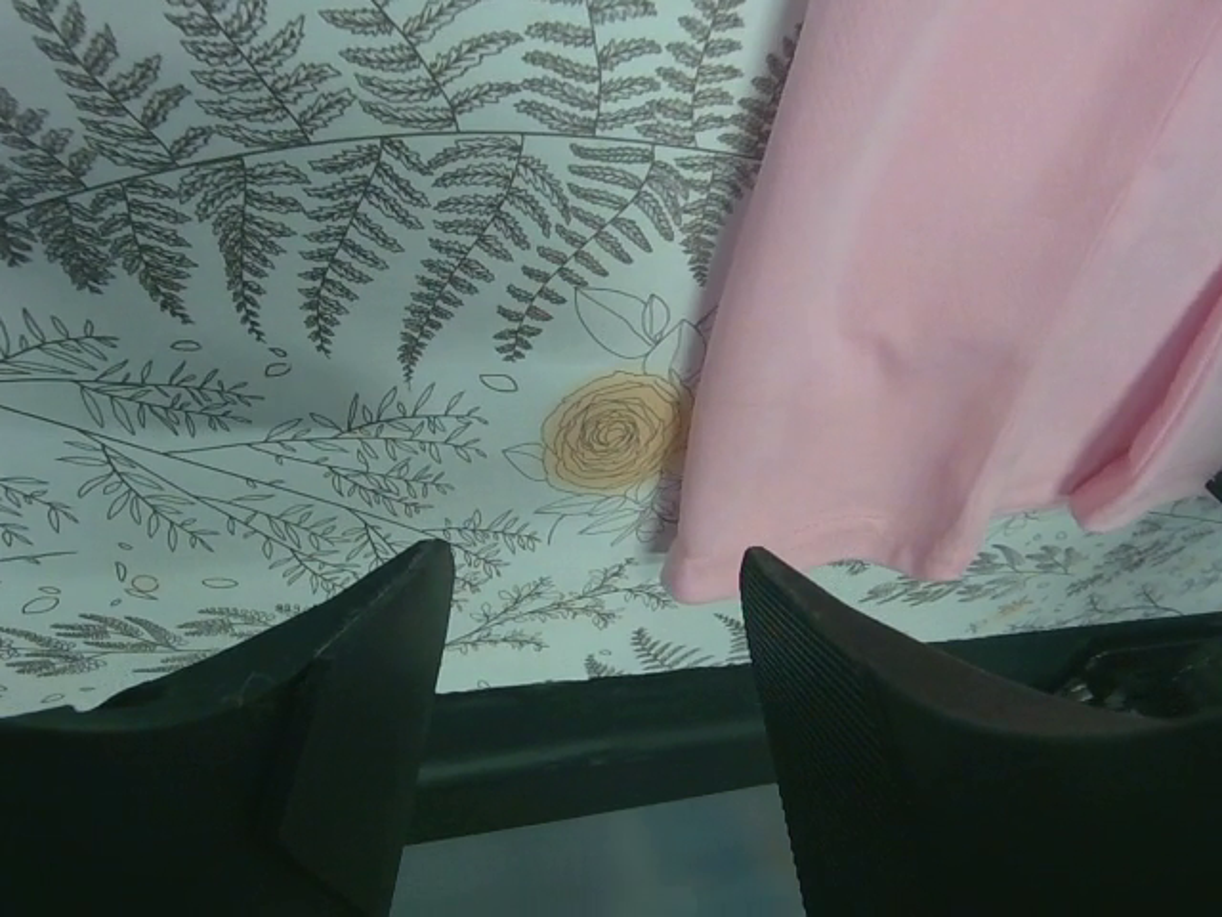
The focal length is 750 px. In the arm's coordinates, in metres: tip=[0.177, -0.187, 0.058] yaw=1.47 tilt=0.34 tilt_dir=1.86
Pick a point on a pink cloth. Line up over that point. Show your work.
Pink cloth: pixel (969, 329)
Spot straight below the gripper: (535, 423)
Offset right in the image ≈ 0.117 m
Offset up in the image ≈ 0.008 m
Image right, in the arm's axes = (cos(yaw), sin(yaw)) = (cos(1.47), sin(1.47)) = (0.101, 0.995)
Image up, in the arm's axes = (-sin(yaw), cos(yaw)) = (-0.995, 0.101)
Move = offset right * image right + offset up * image up = 0.117 * (0.101, 0.995) + 0.008 * (-0.995, 0.101) = (0.004, 0.117) m
Target = tip + move = (0.177, -0.187) + (0.004, 0.117) = (0.181, -0.070) m
Distance to move = sqrt(0.004^2 + 0.117^2) = 0.117 m
Lined up before the move (within 0.02 m)? 0.117 >= 0.02, so no
